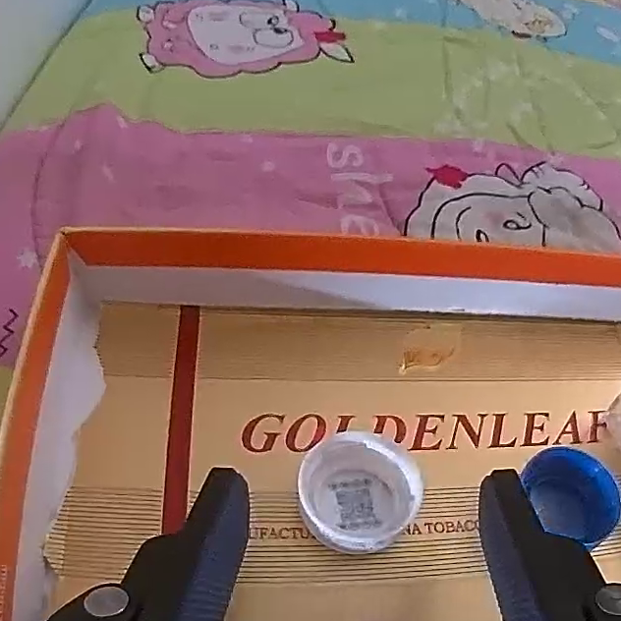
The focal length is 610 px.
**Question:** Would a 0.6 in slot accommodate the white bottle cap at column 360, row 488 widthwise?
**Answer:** No.

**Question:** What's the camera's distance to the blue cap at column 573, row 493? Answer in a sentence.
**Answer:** Looking through the camera, the blue cap at column 573, row 493 is about 6.1 in away.

